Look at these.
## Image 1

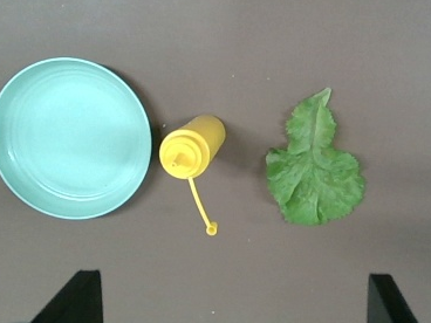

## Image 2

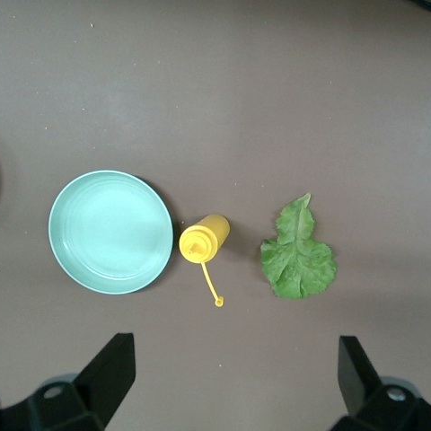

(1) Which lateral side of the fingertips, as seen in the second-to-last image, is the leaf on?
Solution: Right
